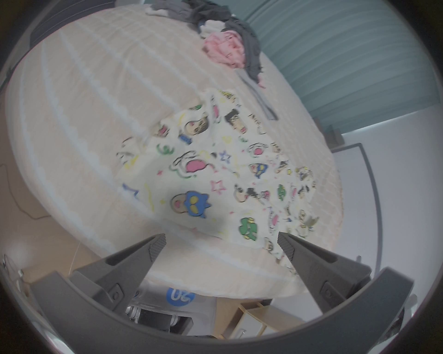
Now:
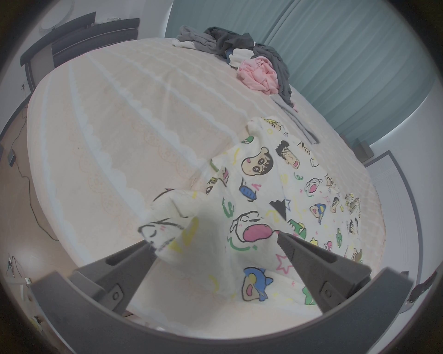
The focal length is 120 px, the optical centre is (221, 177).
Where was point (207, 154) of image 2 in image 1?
[148, 123]
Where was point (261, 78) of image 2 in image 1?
[226, 52]
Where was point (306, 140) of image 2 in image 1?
[261, 114]
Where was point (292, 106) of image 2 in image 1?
[257, 82]
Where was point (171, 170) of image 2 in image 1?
[118, 137]
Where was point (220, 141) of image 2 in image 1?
[162, 112]
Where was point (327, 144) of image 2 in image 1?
[291, 122]
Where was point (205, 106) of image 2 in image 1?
[155, 80]
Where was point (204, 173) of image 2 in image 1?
[144, 138]
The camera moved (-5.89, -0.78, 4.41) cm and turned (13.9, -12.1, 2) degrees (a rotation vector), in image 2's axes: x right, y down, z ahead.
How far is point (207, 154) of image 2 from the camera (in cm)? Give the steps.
Same point in image 1: (148, 123)
Lens distortion: too large to triangulate
Depth by eye: about 14.9 cm
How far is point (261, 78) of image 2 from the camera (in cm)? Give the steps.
Same point in image 1: (226, 52)
Lens distortion: too large to triangulate
Depth by eye: about 30.5 cm
